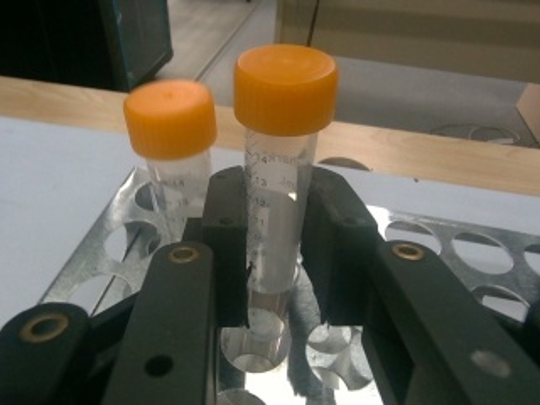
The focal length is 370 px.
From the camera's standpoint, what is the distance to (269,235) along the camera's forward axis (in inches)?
3.34

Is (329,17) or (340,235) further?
(329,17)

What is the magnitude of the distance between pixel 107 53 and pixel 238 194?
1458 mm

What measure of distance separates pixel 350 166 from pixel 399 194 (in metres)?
0.064

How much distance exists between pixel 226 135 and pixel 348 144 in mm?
111

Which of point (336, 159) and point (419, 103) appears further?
point (419, 103)

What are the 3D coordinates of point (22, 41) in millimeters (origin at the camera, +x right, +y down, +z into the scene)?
(-781, -510, 1105)

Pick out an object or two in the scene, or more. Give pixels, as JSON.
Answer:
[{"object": "metal rack", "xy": [481, 253]}]

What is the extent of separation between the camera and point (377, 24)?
124.2 cm

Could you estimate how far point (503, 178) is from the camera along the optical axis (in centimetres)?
31.8

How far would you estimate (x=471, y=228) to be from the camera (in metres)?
0.139

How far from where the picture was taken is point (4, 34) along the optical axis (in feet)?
3.580

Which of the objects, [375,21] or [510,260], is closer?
[510,260]

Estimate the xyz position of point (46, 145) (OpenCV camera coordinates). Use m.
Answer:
(-0.175, -0.044, 0.275)

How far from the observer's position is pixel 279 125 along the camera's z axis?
64 millimetres

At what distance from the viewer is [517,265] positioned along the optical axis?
0.121 metres

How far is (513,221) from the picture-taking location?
0.251 m

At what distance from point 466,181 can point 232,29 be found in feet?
8.232
